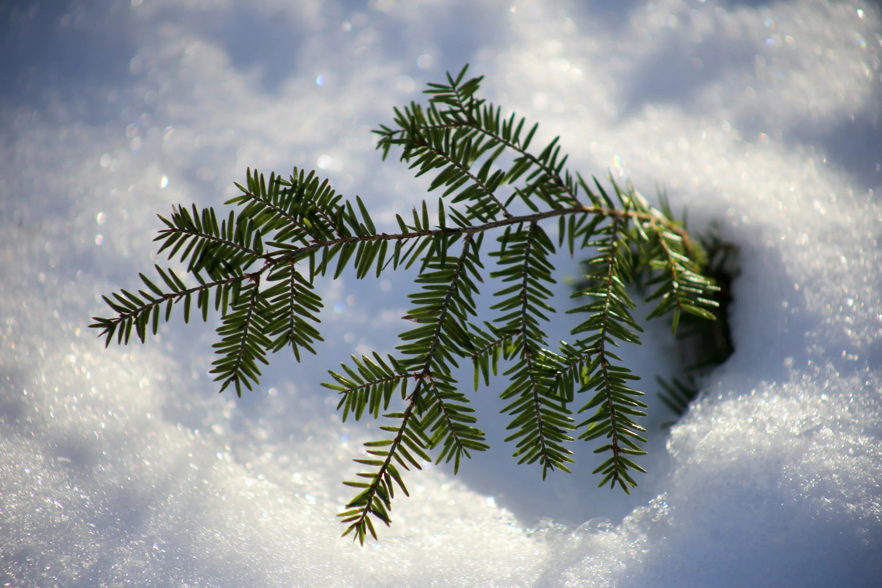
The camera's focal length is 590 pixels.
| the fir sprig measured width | 6.5 in |
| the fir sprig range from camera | 7.9 in |
